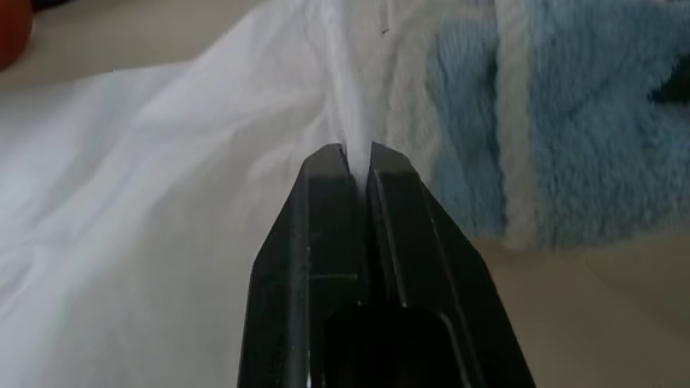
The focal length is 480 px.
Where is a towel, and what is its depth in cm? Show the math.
Position in the image: (534, 118)
Edge pixels: (384, 86), (664, 86)
Apparent size = 664 - 384 = 280 px
Actual size: about 6.5 cm
Depth = focal length * actual size / apparent size = 480 * 6.5 / 280 = 11.1 cm
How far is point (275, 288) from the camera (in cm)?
6.2
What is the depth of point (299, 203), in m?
0.073
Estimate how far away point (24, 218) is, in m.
0.174
